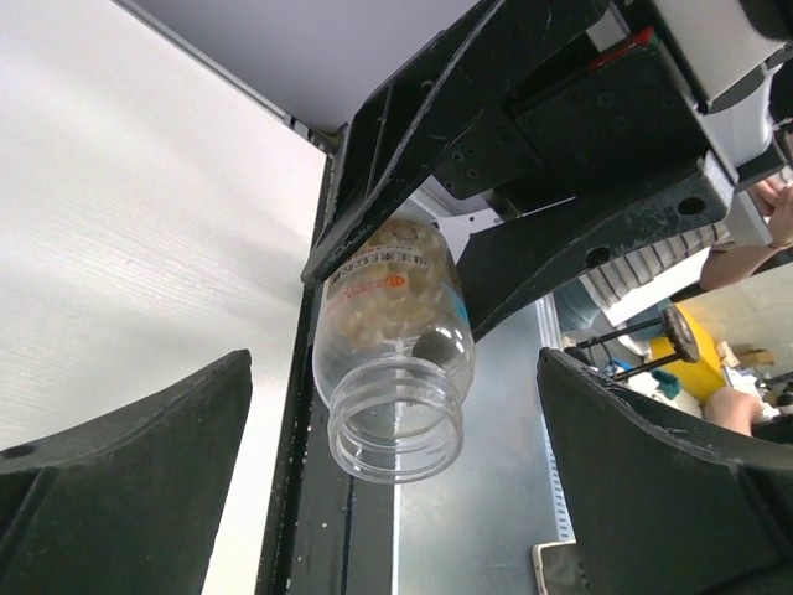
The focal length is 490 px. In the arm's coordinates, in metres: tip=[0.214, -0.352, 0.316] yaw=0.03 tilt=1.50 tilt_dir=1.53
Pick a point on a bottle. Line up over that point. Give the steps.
Bottle: at (392, 362)
Where the gripper would land: (394, 358)
Error right in the picture ≈ -0.010 m
Error up in the picture ≈ -0.009 m
Picture right, in the arm's axes = (cos(yaw), sin(yaw)) = (cos(0.03), sin(0.03)) = (1.000, 0.030)
Picture up, in the arm's axes = (-sin(yaw), cos(yaw)) = (-0.030, 1.000)
Move = error right × picture right + error up × picture up = -0.010 × (1.000, 0.030) + (-0.009) × (-0.030, 1.000) = (-0.010, -0.009) m
New position = tip + move = (0.214, -0.352) + (-0.010, -0.009) = (0.204, -0.361) m
Length of the move = √((-0.010)² + (-0.009)²) = 0.013 m
Lined up before the move (within 0.02 m)? 0.013 < 0.02, so yes
